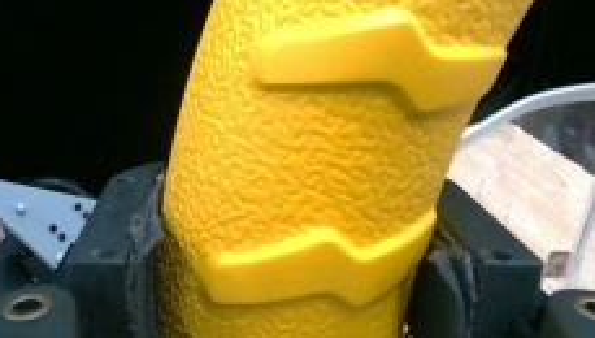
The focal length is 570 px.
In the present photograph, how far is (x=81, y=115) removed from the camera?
121.4 centimetres

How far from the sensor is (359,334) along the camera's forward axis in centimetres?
8.4

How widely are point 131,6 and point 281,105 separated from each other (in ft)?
3.79

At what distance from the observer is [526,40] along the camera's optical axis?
4.675ft

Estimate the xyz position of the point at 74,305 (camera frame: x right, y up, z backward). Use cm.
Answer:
(-2.9, -1.8, -7.0)

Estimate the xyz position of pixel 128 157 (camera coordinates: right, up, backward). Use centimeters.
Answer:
(-40.5, 2.8, -131.3)

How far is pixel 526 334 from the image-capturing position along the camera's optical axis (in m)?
0.08

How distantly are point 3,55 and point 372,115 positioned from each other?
1.20 meters

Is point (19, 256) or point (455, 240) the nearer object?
point (455, 240)

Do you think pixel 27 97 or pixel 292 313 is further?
pixel 27 97

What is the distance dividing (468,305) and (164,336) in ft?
0.15

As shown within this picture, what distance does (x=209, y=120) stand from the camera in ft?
0.26

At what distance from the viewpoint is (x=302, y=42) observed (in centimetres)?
7.0

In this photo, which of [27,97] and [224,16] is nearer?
[224,16]

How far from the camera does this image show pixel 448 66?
72 millimetres

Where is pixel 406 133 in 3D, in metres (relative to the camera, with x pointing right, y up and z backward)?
(0.014, 0.005, -0.076)

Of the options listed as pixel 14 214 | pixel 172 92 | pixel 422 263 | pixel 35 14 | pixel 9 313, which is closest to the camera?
pixel 9 313

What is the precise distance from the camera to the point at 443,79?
73 mm

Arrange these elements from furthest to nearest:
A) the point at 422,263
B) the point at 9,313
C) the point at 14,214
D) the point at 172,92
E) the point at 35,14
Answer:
the point at 172,92 → the point at 35,14 → the point at 14,214 → the point at 422,263 → the point at 9,313

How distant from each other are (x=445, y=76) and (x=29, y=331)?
0.196 feet

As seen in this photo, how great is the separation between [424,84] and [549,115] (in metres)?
0.35

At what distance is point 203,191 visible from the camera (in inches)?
3.12
